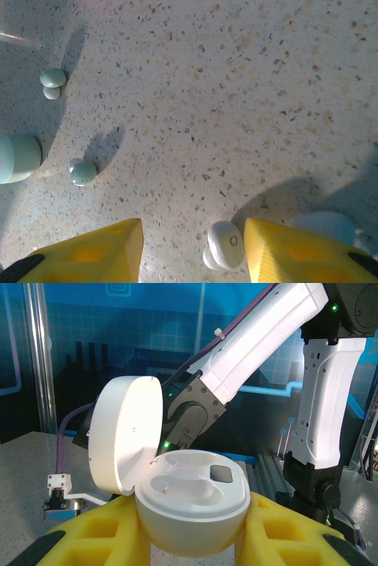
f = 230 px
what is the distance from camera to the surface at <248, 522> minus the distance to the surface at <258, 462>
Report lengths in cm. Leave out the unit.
-63.1

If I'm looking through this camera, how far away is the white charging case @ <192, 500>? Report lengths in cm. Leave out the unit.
6.8

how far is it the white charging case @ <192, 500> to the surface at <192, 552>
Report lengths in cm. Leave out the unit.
1.5

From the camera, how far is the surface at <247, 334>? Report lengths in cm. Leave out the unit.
26.5

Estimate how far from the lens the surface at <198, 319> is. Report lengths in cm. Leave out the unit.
65.0

